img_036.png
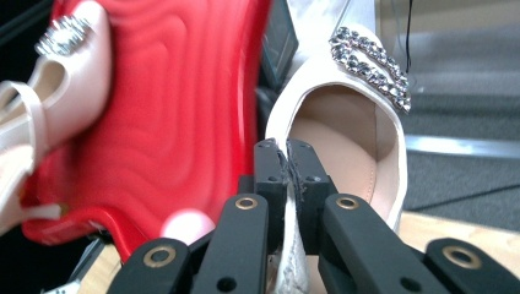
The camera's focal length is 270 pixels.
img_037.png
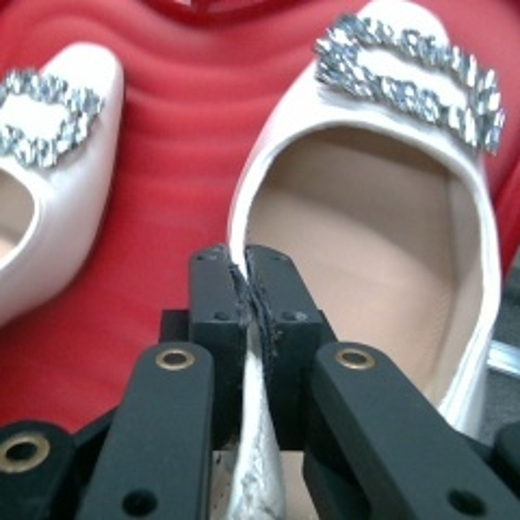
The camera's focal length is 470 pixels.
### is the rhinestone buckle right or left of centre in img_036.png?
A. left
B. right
A. left

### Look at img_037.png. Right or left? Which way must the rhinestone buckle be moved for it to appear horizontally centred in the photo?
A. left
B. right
B. right

